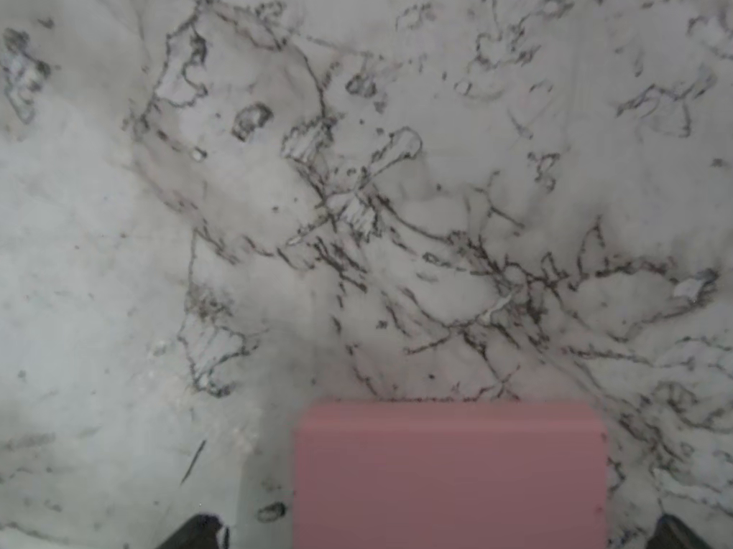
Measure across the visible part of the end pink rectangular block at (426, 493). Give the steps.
True span ≈ 5.9 cm
Edge pixels: (294, 493), (606, 493)
Span in the image = 606 − 294 = 312 px
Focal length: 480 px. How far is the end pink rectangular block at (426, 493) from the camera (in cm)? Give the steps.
Depth = focal length × true span ÷ span in the image = 480 × 5.9 ÷ 312 = 9.1 cm
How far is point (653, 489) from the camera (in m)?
0.11
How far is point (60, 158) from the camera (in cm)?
10.4
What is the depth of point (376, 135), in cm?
10.5
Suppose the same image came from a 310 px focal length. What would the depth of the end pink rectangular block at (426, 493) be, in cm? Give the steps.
Depth = focal length × true span ÷ span in the image = 310 × 5.9 ÷ 312 = 5.9 cm
